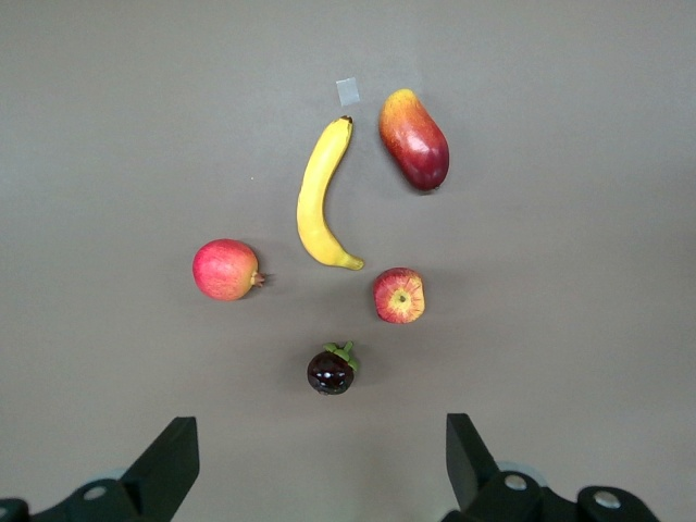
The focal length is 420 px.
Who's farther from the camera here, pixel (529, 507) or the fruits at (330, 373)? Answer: The fruits at (330, 373).
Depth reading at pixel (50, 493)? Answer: 636 millimetres.
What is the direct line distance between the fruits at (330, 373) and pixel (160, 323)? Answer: 248 millimetres.
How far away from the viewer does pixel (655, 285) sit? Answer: 562 millimetres.
